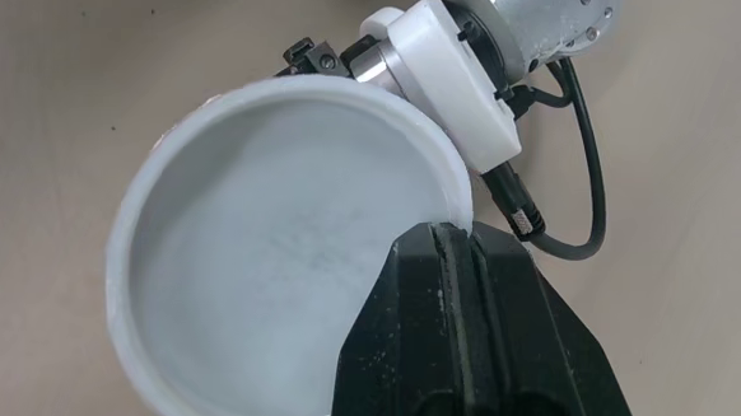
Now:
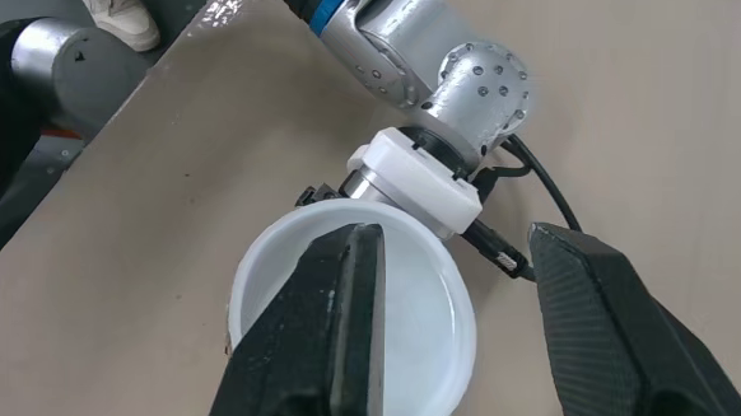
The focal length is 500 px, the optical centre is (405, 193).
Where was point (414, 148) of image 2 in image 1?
[459, 38]
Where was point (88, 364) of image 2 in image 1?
out of view
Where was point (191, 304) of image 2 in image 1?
[119, 145]
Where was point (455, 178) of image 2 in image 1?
[496, 97]
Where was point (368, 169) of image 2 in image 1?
[391, 47]
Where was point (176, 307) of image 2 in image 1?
[99, 143]
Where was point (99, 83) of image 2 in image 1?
out of view
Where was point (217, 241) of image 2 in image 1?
[169, 74]
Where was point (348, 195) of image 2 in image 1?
[354, 71]
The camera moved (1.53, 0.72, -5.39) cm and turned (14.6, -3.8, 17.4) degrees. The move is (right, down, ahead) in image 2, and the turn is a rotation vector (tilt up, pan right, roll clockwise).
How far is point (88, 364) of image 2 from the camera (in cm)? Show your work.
Match in image 1: out of view, so can't triangulate
Depth ≈ 22.8 cm
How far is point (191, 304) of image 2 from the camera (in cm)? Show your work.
Match in image 1: (119, 145)
Lens distortion: small
Without the rotation = (119, 145) rotated by (-14.6, 3.8, -17.4) degrees = (172, 354)
Disparity in y = 354 - 304 = 50 px
Pixels from centre = 354 - 193 = 161 px
Depth = (focal length * move down - pixels from centre * move ahead) / disparity = (500 * 0.72 - 161 * (-5.39)) / 50 = (360 - (-867.79)) / 50 = 1227.79 / 50 = 24.6 cm
